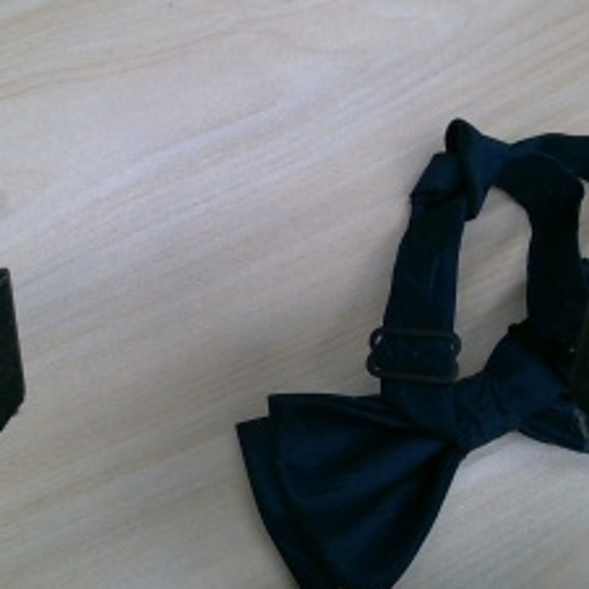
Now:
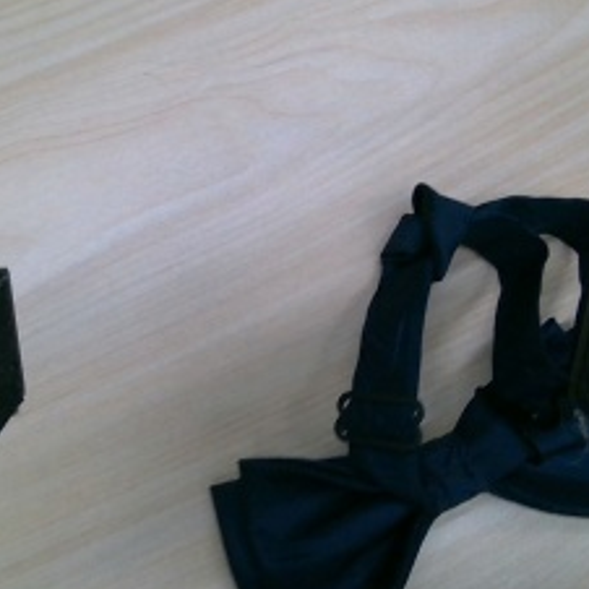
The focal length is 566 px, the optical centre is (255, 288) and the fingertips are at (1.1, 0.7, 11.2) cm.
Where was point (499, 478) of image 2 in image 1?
[531, 415]
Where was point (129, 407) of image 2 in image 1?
[153, 345]
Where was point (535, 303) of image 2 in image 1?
[575, 237]
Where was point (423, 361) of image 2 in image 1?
[459, 296]
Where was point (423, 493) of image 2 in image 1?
[457, 429]
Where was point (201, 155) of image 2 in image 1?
[228, 90]
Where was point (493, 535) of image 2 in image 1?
[520, 474]
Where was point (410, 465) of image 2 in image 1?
[445, 399]
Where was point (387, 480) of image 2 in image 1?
[419, 415]
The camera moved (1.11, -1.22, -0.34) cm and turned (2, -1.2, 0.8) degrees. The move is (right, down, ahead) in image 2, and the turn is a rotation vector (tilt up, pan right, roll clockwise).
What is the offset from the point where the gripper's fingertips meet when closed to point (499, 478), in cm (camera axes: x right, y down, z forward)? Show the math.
Match in image 1: (531, 415)
Lens distortion: small
With the camera's turn undone = (531, 415) rotated by (-2, 1.2, -0.8) degrees = (550, 433)
Disparity in x = 550 - 499 = 51 px
Pixels from centre = 550 - 255 = 295 px
Depth = (focal length * move right - pixels from centre * move ahead) / disparity = (566 * 1.11 - 295 * (-0.34)) / 51 = (628.26 - (-100.3)) / 51 = 728.56 / 51 = 14.3 cm
Right of the camera = (x - centre x) * depth / focal length = (499 - 255) * 14.3 / 566 = 6.2 cm
Down from the camera = (y - centre y) * depth / focal length = (478 - 288) * 14.3 / 566 = 4.8 cm
Offset = (right, down, depth) - fingertips = (6.2, 4.8, 14.3) - (1.1, 0.7, 11.2) = (5.1, 4.1, 3.1) cm
Between the fingers? no
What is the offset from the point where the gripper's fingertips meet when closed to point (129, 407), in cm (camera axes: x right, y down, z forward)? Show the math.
Match in image 1: (153, 345)
Lens distortion: small
With the camera's turn undone = (153, 345) rotated by (-2, 1.2, -0.8) degrees = (166, 366)
Disparity in y = 366 - 407 = -41 px
Pixels from centre = 366 - 288 = 78 px
Depth = (focal length * move down - pixels from centre * move ahead) / disparity = (566 * (-1.22) - 78 * (-0.34)) / (-41) = (-690.52 - (-26.52)) / (-41) = -664 / (-41) = 16.2 cm
Right of the camera = (x - centre x) * depth / focal length = (129 - 255) * 16.2 / 566 = -3.6 cm
Down from the camera = (y - centre y) * depth / focal length = (407 - 288) * 16.2 / 566 = 3.4 cm
Offset = (right, down, depth) - fingertips = (-3.6, 3.4, 16.2) - (1.1, 0.7, 11.2) = (-4.7, 2.7, 5.0) cm
Between the fingers? no
